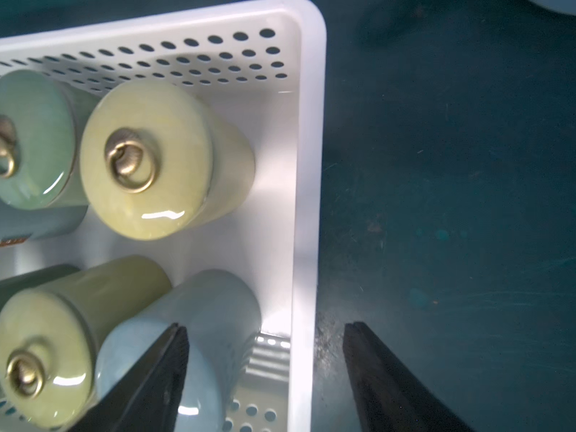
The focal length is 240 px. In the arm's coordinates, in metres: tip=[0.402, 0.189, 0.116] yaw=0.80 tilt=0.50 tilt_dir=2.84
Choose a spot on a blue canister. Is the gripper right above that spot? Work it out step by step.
Blue canister: at (214, 305)
Where the gripper would land: (292, 271)
Gap right in the image: about -0.045 m
Gap up in the image: about -0.012 m
Image right, in the arm's axes = (cos(yaw), sin(yaw)) = (cos(0.80), sin(0.80)) = (0.697, 0.717)
Image up, in the arm's axes = (-sin(yaw), cos(yaw)) = (-0.717, 0.697)
Move = gap right * image right + gap up * image up = -0.045 * (0.697, 0.717) + (-0.012) * (-0.717, 0.697) = (-0.023, -0.041) m
Goal = tip + move = (0.402, 0.189) + (-0.023, -0.041) = (0.379, 0.148) m
Distance to move = sqrt((-0.023)^2 + (-0.041)^2) = 0.047 m
Lined up (within 0.02 m)? 0.047 >= 0.02, so no
